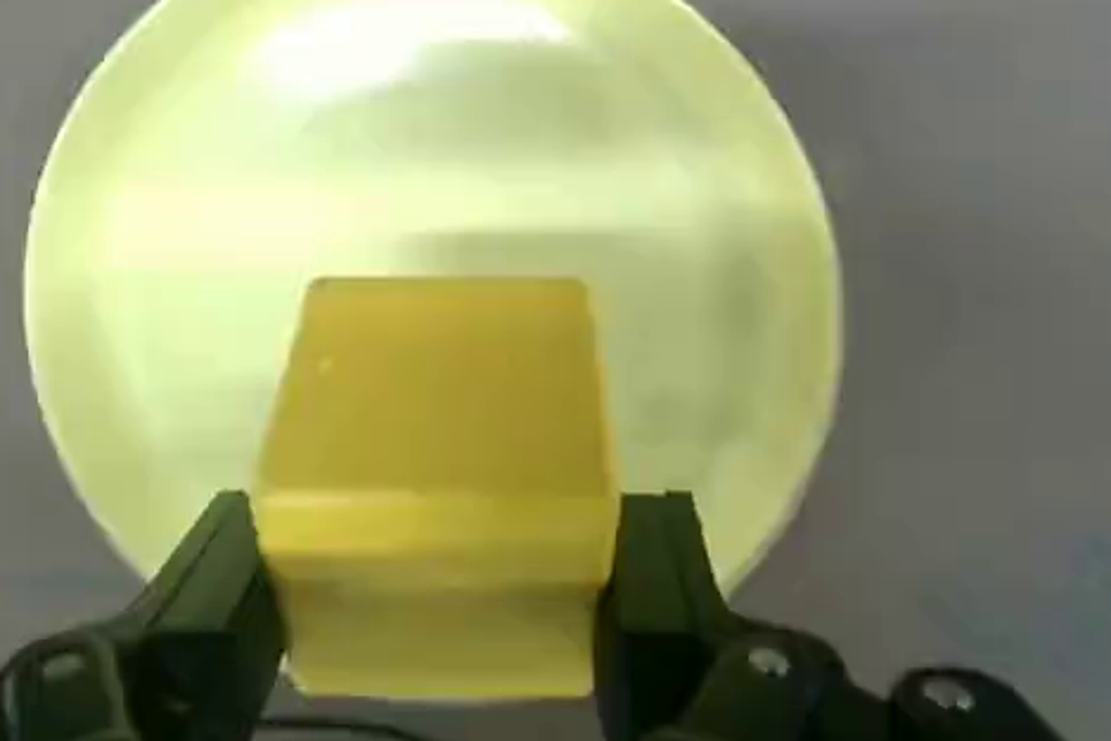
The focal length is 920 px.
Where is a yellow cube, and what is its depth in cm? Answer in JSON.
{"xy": [434, 422], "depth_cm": 12.7}
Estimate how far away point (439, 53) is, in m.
0.210
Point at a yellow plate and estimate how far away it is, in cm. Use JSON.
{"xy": [434, 91], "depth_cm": 21.2}
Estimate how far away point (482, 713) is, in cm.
24.8
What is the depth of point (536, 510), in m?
0.115
